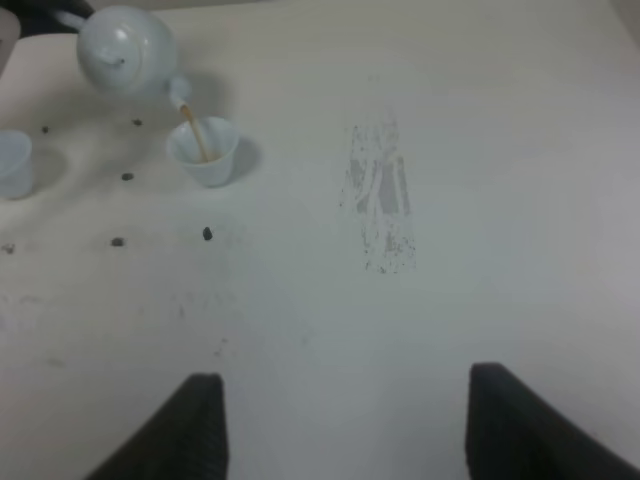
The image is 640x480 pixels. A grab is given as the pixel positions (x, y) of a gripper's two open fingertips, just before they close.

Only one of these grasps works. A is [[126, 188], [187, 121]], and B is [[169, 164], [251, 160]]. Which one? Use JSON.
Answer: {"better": "B", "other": "misses"}

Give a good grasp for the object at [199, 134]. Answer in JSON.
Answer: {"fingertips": [[163, 178], [256, 154]]}

